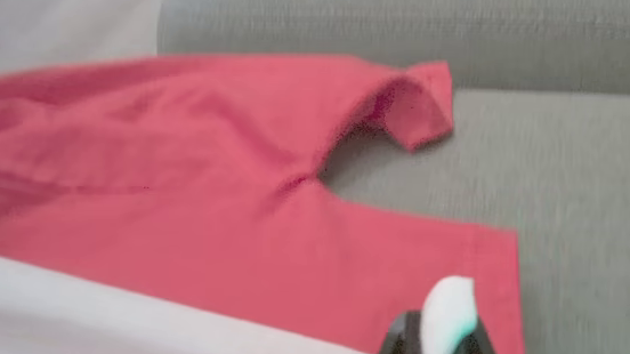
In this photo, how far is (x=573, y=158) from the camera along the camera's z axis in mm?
244

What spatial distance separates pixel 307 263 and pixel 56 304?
0.075 m

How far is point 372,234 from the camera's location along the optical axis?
203 mm

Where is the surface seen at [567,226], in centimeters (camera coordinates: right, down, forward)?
(10.0, 1.8, 21.2)

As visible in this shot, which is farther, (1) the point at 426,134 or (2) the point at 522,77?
(2) the point at 522,77

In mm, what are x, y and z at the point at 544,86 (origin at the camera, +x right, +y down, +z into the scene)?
(172, -70, 417)

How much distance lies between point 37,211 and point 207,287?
94 millimetres

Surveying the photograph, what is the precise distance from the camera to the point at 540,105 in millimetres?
282

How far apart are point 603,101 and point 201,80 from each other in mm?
199

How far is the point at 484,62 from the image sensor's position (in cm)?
42.8

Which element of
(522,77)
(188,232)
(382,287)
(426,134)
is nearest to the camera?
(382,287)

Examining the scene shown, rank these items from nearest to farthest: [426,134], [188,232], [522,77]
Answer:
[188,232]
[426,134]
[522,77]

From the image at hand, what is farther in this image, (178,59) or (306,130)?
(178,59)

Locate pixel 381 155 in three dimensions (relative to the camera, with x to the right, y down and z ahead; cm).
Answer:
(3.1, -1.0, 27.0)

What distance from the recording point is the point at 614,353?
0.166 metres

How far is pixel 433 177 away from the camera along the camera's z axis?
0.251 meters

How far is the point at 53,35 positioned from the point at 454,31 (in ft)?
3.628

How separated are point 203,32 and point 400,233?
362mm

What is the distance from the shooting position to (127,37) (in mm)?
1260

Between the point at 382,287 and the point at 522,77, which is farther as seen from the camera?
the point at 522,77

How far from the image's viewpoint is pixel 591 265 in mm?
195

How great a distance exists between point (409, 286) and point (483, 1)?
31.4 centimetres

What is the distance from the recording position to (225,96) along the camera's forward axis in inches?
10.95
